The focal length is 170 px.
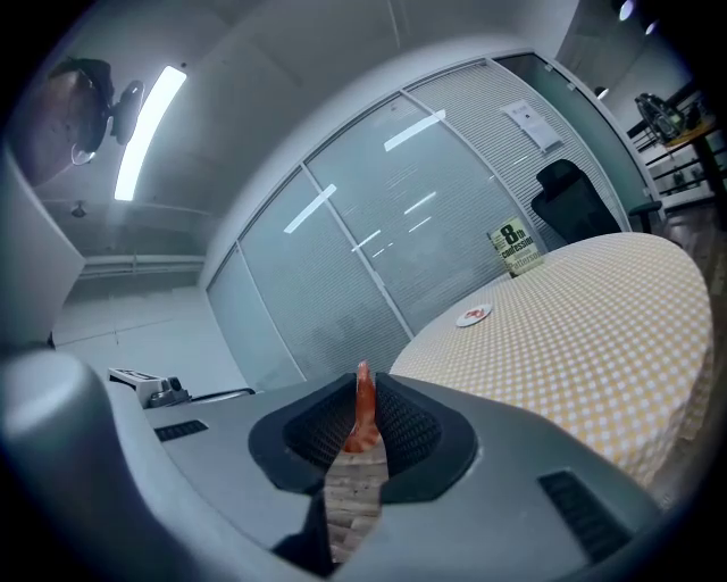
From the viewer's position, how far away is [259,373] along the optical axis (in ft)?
5.651

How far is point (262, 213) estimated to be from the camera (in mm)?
1476

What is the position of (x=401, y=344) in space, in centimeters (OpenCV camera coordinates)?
(26.5, 39.3, 118.2)

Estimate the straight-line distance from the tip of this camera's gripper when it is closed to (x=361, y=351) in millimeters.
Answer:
1248

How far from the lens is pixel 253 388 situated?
180.9cm

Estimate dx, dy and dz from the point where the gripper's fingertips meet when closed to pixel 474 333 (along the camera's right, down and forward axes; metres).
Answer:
(0.368, 0.090, 0.394)

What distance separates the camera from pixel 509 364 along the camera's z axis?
0.280 meters

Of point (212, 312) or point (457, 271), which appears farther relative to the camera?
point (212, 312)

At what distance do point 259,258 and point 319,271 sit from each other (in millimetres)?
728

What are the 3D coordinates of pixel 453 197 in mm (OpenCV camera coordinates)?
(590, -613, 980)

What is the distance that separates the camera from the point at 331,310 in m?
1.330

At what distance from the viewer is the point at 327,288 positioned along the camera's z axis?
51.92 inches

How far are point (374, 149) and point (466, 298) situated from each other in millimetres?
1252

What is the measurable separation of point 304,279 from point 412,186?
1079mm

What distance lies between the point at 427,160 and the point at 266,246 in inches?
60.69

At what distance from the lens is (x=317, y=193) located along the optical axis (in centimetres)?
127.5

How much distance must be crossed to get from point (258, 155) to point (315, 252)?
1.412m

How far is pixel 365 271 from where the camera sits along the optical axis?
1.214 metres

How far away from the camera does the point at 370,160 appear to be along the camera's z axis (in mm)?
1120

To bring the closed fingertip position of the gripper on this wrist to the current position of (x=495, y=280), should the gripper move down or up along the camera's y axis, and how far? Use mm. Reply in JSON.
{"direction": "up", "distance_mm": 109}

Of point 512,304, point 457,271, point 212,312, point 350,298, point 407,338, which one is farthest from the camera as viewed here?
point 212,312

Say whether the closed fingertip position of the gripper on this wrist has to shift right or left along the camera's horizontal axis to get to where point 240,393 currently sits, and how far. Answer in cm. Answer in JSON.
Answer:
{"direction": "left", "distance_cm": 13.5}

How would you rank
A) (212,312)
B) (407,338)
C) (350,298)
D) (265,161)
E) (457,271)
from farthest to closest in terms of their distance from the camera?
(212,312) → (265,161) → (350,298) → (407,338) → (457,271)

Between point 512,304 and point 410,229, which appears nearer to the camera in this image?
point 512,304

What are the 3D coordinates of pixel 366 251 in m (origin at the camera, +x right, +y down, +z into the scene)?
(0.014, -0.272, 1.202)

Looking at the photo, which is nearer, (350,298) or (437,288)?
(437,288)

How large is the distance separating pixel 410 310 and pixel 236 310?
1890 millimetres
